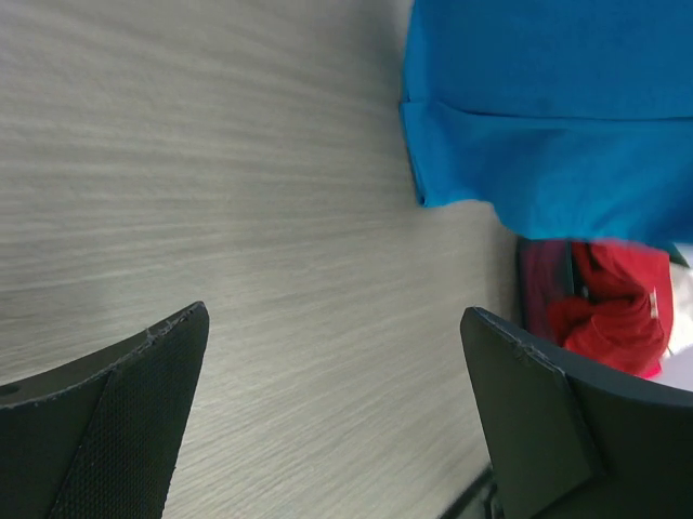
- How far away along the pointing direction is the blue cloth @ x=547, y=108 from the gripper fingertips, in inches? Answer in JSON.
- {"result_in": 7.5}
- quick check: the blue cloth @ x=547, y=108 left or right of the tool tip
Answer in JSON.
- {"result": "right"}
